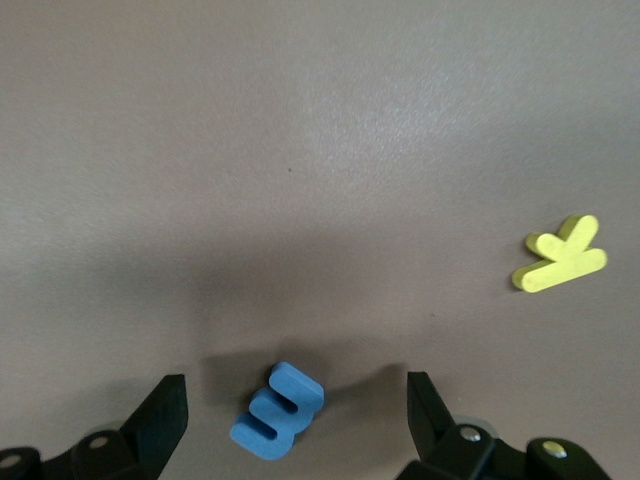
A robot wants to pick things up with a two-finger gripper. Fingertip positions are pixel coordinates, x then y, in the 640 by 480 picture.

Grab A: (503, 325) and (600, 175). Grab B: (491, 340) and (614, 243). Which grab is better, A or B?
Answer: A

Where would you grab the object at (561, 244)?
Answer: [[525, 180], [574, 325]]

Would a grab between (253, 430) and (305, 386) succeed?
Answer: No

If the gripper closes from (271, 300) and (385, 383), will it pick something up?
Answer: No

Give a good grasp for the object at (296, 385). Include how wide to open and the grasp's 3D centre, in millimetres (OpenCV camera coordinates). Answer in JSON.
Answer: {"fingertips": [[231, 378], [326, 438]], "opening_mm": 47, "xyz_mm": [-18, 68, 158]}

